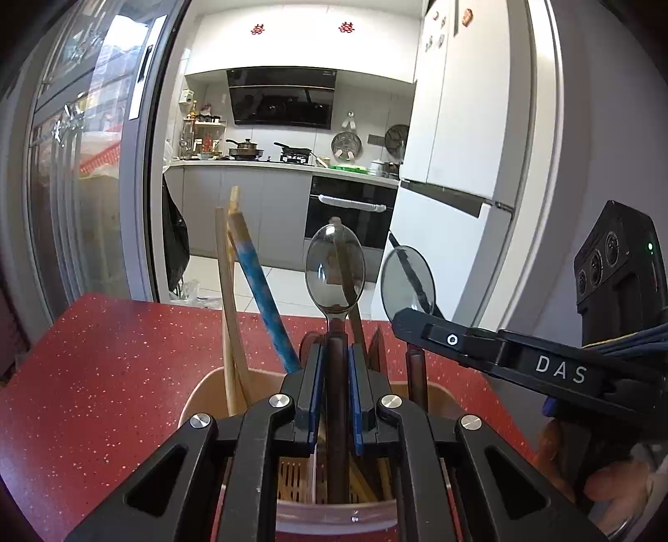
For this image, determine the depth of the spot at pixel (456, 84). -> Approximately 0.52 meters.
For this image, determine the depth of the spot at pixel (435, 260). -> Approximately 0.66 meters.
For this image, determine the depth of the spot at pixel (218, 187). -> Approximately 1.65 meters.
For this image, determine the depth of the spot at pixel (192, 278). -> Approximately 1.58 meters.
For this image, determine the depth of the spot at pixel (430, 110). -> Approximately 0.76 meters.
